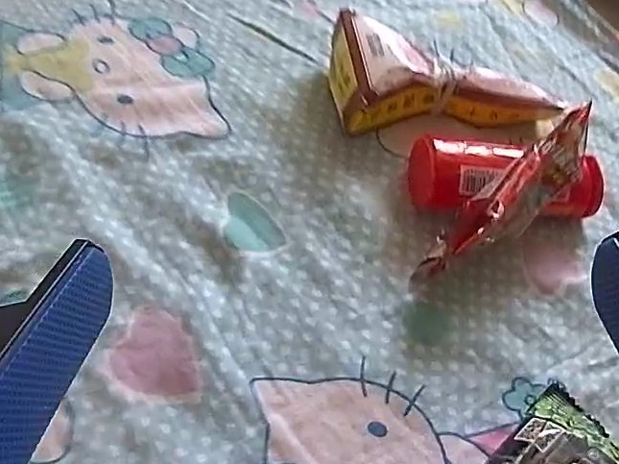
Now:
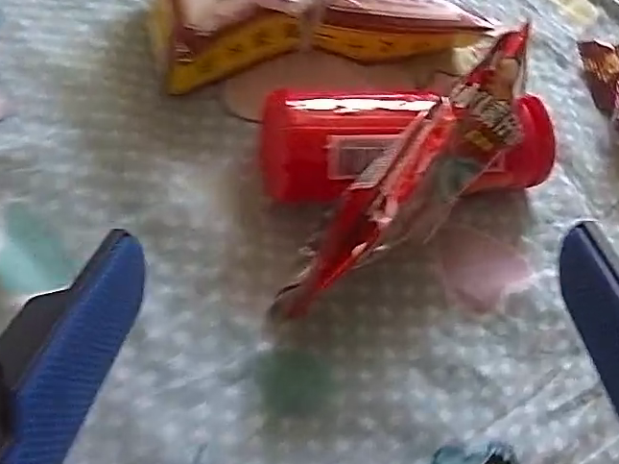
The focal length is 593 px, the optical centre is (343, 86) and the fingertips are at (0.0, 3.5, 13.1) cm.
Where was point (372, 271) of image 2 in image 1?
[478, 258]
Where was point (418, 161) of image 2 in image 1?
[518, 183]
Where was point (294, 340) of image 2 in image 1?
[427, 296]
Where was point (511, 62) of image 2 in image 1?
[578, 128]
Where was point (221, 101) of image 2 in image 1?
[379, 141]
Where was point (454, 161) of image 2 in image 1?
[538, 187]
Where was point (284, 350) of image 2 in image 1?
[421, 301]
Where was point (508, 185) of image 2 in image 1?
[569, 214]
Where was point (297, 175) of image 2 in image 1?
[438, 188]
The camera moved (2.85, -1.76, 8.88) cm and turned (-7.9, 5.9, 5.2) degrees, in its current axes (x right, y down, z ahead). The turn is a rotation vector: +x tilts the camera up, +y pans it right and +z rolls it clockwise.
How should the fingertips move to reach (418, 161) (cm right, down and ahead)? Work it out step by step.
In image 1: (518, 183)
Lens distortion: small
Without the rotation = (518, 183) rotated by (7.9, -5.9, -5.2) degrees = (456, 86)
Parallax in y = 86 - 161 = -75 px
Pixels from centre = 86 - 86 = 0 px
Depth = (focal length · move down - pixels from centre · move ahead) / parallax = (593 · (-1.76) - 0 · 8.88) / (-75) = (-1043.68 - 0) / (-75) = -1043.68 / (-75) = 13.9 cm
Right of the camera = (x - centre x) · depth / focal length = (418 - 343) · 13.9 / 593 = 1.8 cm
Down from the camera = (y - centre y) · depth / focal length = (161 - 86) · 13.9 / 593 = 1.8 cm
From the fingertips = (right, down, depth) - fingertips = (1.8, 1.8, 13.9) - (0.0, 3.5, 13.1) = (1.8, -1.7, 0.8) cm
Is that point where the fingertips would close? maybe
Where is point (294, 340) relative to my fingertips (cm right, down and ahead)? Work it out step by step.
In image 1: (427, 296)
Lens distortion: large, but it mostly cancels out here
Without the rotation = (427, 296) rotated by (7.9, -5.9, -5.2) degrees = (378, 201)
Parallax in y = 201 - 340 = -139 px
Pixels from centre = 201 - 86 = 115 px
Depth = (focal length · move down - pixels from centre · move ahead) / parallax = (593 · (-1.76) - 115 · 8.88) / (-139) = (-1043.68 - 1021.2) / (-139) = -2064.88 / (-139) = 14.9 cm
Right of the camera ≈ -1.3 cm
Down from the camera ≈ 6.8 cm
From the fingertips = (right, down, depth) - fingertips = (-1.3, 6.8, 14.9) - (0.0, 3.5, 13.1) = (-1.3, 3.3, 1.8) cm
Is that point where the fingertips would close? no
